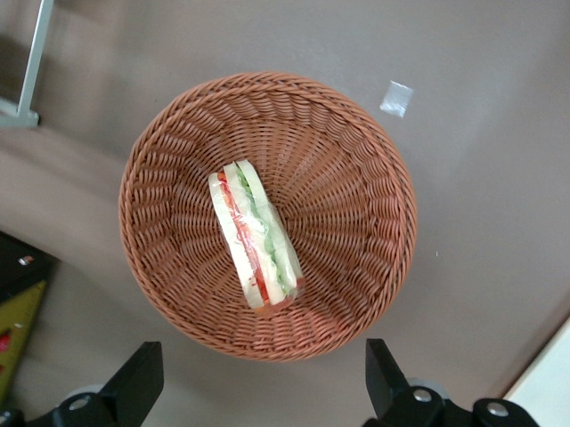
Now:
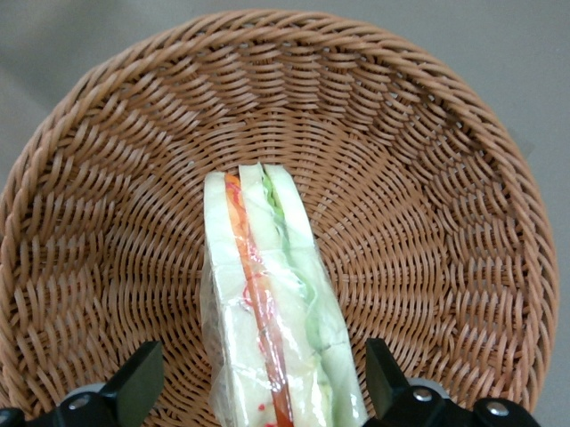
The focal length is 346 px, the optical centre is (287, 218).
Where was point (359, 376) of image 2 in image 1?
[327, 260]
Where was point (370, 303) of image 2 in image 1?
[321, 220]
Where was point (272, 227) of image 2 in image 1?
[245, 199]
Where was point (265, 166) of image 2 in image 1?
[237, 163]
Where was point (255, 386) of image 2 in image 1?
[246, 271]
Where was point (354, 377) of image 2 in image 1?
[288, 259]
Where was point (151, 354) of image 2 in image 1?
on the gripper
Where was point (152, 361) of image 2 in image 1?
on the gripper
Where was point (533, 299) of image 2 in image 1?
[398, 200]
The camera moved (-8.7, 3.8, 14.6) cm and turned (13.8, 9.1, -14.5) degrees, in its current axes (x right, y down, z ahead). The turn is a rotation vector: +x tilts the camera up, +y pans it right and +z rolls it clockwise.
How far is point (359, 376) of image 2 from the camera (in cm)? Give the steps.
In image 1: (327, 260)
Lens distortion: small
Corrected for the turn = (327, 260) rotated by (-13.8, -9.1, 14.5) degrees = (249, 350)
Shift in x = 249 − 359 = -110 px
Pixels from centre = 249 − 287 = -38 px
Depth = (focal length × move right − pixels from centre × move ahead) ÷ shift = (346 × (-8.7) − (-38) × 14.6) ÷ (-110) = (-3010.2 − (-554.8)) ÷ (-110) = -2455.4 ÷ (-110) = 22.3 cm
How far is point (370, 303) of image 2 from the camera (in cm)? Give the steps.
In image 1: (321, 220)
Lens distortion: small
Corrected for the turn = (321, 220) rotated by (-13.8, -9.1, 14.5) degrees = (254, 306)
Shift in x = 254 − 370 = -116 px
Pixels from centre = 254 − 287 = -33 px
Depth = (focal length × move right − pixels from centre × move ahead) ÷ shift = (346 × (-8.7) − (-33) × 14.6) ÷ (-116) = (-3010.2 − (-481.8)) ÷ (-116) = -2528.4 ÷ (-116) = 21.8 cm
